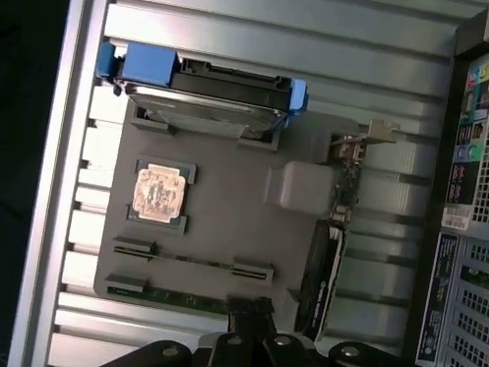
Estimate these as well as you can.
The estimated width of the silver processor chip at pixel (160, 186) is 4.3 cm.
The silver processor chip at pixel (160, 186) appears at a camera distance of 34.6 cm.
